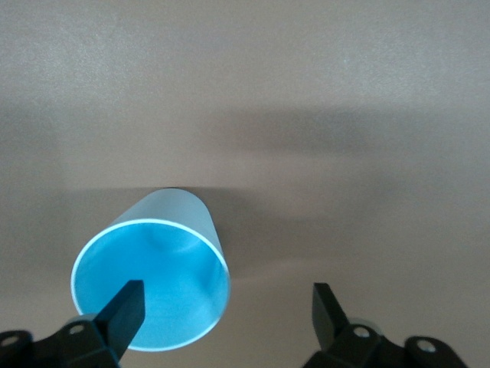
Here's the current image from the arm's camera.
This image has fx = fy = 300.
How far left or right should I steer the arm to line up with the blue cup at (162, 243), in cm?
left by 5.6
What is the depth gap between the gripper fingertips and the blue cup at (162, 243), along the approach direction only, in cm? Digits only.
6.7
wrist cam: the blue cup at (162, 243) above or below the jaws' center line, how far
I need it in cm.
up by 1.3
